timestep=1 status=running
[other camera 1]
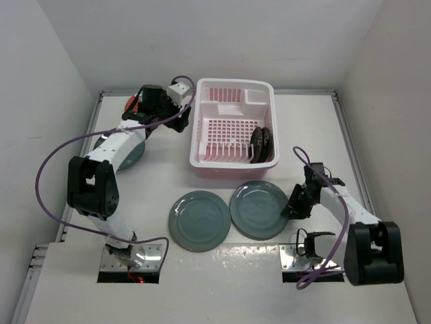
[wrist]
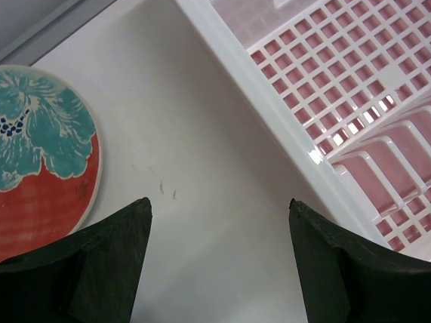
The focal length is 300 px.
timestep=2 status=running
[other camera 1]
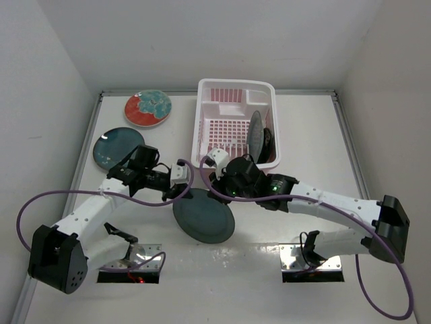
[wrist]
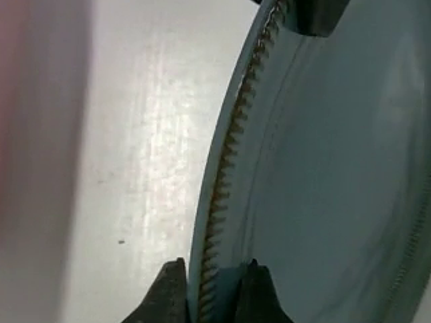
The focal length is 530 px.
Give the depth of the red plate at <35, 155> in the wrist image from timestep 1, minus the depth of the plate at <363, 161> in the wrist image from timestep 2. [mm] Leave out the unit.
136
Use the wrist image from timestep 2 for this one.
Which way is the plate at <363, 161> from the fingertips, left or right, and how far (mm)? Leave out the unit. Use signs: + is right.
+50
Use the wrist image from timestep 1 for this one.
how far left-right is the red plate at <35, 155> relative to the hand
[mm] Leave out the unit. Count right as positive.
-214
